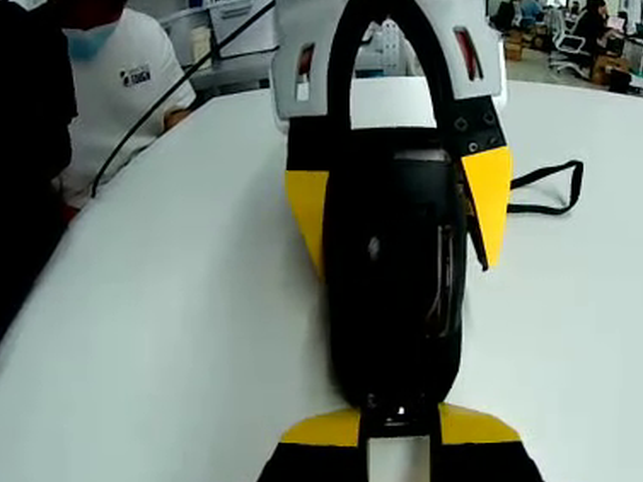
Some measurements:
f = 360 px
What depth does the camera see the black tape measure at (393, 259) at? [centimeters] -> 10.0
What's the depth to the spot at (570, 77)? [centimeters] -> 308.0
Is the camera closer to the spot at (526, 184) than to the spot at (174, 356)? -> No
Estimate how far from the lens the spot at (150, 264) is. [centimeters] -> 22.8
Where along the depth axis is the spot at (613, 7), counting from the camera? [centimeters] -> 332.2
